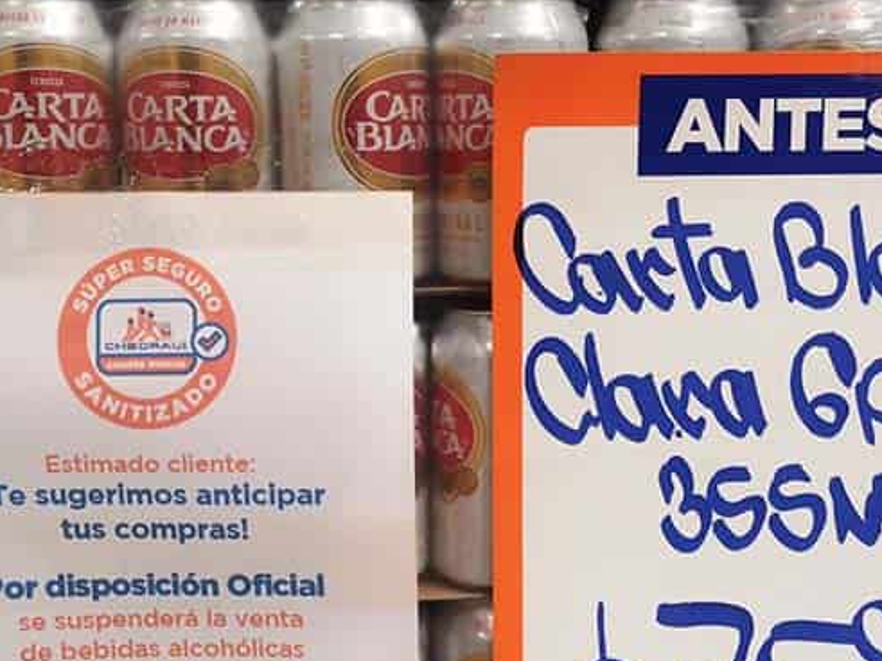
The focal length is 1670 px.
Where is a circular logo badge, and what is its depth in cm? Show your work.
Location: (146, 338)
Endpoints: (79, 401), (212, 273)
Apparent size = √((212 − 79)² + (401 − 273)²) = 185 px
Real size ≈ 7.4 cm
Depth = focal length × real size ÷ apparent size = 1670 × 7.4 ÷ 185 = 66.8 cm
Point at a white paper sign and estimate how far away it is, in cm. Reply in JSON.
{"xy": [151, 518], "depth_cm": 67.9}
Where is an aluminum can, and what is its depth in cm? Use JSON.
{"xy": [476, 106], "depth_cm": 70.4}
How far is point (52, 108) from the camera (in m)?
0.69
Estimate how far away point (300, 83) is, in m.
0.70
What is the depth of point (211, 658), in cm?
69.2
